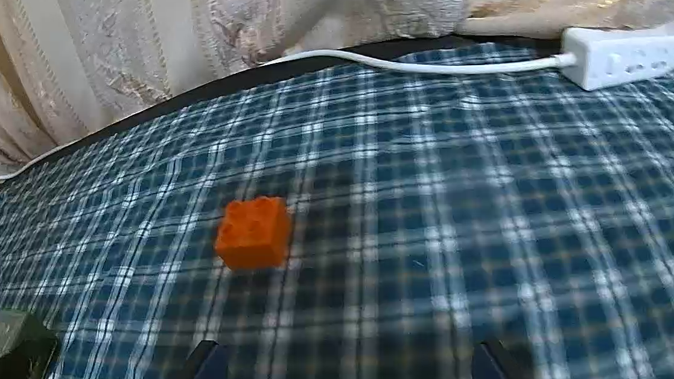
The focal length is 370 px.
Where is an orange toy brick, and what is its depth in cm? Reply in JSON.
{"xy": [254, 233], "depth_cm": 17.5}
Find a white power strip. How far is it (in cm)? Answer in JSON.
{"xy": [630, 55], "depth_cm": 21.1}
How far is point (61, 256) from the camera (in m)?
0.244
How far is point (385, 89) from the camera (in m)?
0.278
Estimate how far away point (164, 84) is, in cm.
37.0
